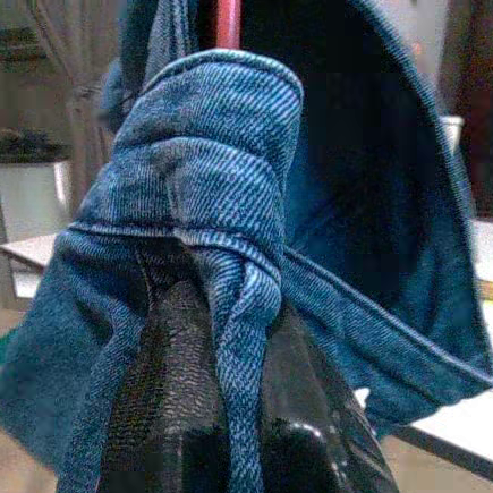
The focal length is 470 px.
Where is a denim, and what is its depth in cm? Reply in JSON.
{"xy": [247, 186], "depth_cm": 7.4}
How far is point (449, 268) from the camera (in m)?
0.119
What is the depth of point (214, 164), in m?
0.076
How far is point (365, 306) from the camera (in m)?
0.102
